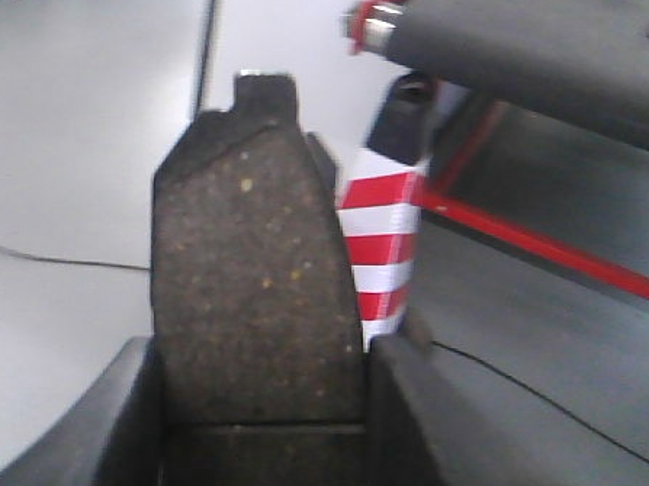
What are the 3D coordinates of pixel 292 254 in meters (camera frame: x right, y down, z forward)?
(-0.005, 0.002, 0.119)

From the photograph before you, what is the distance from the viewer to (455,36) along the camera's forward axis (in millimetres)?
1134

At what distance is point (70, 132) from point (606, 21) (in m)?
1.53

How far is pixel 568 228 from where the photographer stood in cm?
223.8

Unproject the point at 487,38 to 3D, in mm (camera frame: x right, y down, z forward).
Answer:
(252, -320, 1129)

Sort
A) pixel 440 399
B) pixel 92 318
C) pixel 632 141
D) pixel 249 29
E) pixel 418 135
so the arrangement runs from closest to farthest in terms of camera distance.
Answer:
pixel 440 399, pixel 632 141, pixel 418 135, pixel 92 318, pixel 249 29

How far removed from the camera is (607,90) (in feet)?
3.49

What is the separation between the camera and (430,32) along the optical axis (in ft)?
3.75

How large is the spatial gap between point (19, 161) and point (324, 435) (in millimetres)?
2048

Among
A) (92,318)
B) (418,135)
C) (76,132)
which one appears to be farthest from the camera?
(76,132)

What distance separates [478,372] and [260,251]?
1.62 meters

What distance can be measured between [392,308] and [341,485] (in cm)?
138.1

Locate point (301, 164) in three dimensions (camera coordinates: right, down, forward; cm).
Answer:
(-0.4, -1.4, 12.4)

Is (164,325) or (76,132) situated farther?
(76,132)

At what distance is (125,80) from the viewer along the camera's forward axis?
2507 millimetres

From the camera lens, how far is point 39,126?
212.5cm

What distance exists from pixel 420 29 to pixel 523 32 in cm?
16.6

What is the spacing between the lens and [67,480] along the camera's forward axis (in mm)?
77

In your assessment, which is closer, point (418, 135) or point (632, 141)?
point (632, 141)

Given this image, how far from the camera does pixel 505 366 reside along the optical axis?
170.5 centimetres

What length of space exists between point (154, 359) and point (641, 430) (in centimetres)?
171.6

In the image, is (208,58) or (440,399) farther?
(208,58)

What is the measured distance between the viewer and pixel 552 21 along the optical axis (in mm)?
1229
